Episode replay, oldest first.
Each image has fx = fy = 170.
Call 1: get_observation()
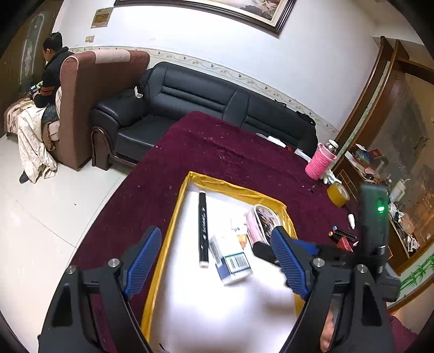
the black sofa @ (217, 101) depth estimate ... 1362 millimeters
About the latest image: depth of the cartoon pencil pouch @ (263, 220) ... 287 millimeters
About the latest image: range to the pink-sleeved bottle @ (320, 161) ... 580 millimeters
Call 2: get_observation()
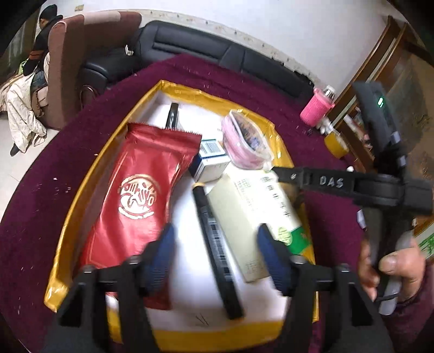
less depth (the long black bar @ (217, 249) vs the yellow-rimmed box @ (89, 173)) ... the yellow-rimmed box
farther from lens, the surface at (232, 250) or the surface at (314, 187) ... the surface at (232, 250)
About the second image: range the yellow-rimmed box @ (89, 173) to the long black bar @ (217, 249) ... 125 millimeters
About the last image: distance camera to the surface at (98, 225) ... 99 millimeters
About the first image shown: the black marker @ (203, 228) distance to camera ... 258 millimeters
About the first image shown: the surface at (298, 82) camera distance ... 1377 millimeters
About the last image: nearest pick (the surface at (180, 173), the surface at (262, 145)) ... the surface at (180, 173)
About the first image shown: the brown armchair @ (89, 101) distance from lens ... 814 millimeters
